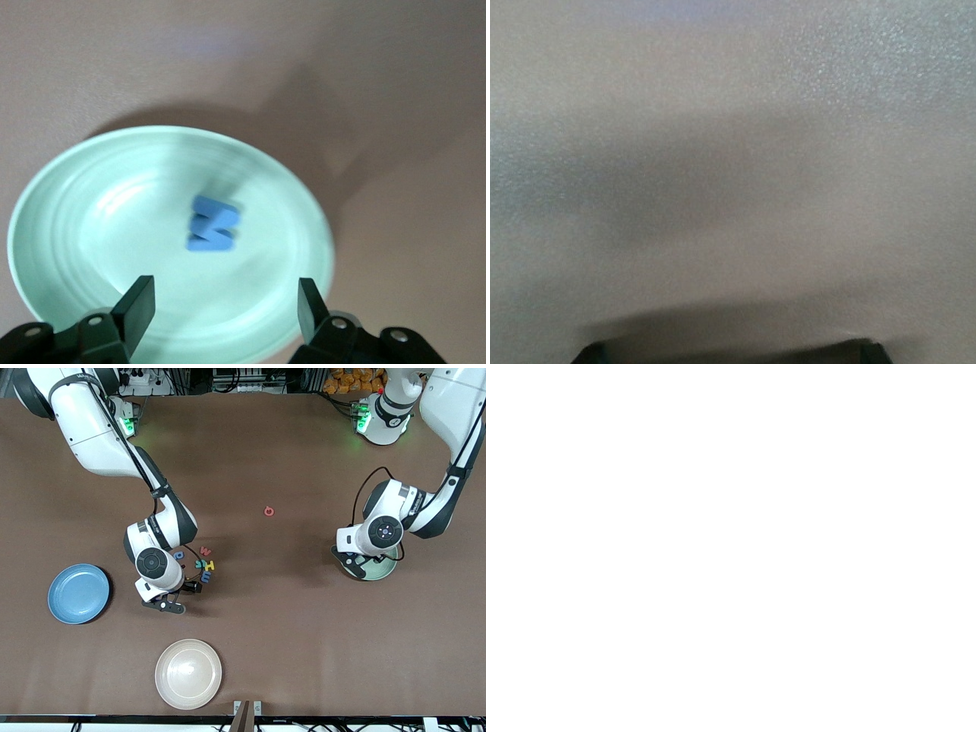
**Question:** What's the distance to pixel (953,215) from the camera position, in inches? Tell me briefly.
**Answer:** 5.3 in or so.

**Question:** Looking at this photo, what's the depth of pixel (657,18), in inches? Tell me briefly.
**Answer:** Roughly 5.1 in from the viewpoint.

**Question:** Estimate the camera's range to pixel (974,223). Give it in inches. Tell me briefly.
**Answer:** Somewhere near 5.3 in.

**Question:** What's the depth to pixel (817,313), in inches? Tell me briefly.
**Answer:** 5.6 in.

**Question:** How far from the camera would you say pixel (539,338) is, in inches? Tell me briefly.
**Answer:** Close to 5.8 in.

